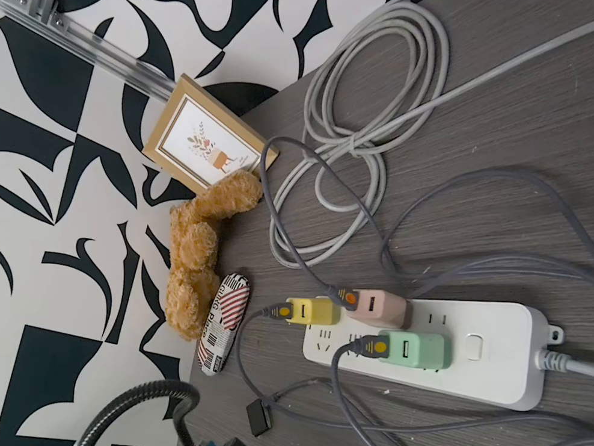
Operator: Could you estimate how far the point at (x=294, y=265) is from the camera?
Robot: About 57.0 cm.
Operator: Could you estimate how far the point at (x=234, y=363) is from the camera?
Robot: About 61.1 cm.
Operator: Could you estimate how far the power strip @ (x=476, y=364) is from the camera?
Robot: About 34.4 cm.
Operator: Could you estimate how far the point at (x=443, y=309) is from the camera?
Robot: About 37.9 cm.
Operator: Could you estimate how far the point at (x=139, y=34) is from the camera?
Robot: About 69.3 cm.
Operator: Could you estimate how far the point at (x=425, y=272) is from the camera?
Robot: About 43.5 cm.
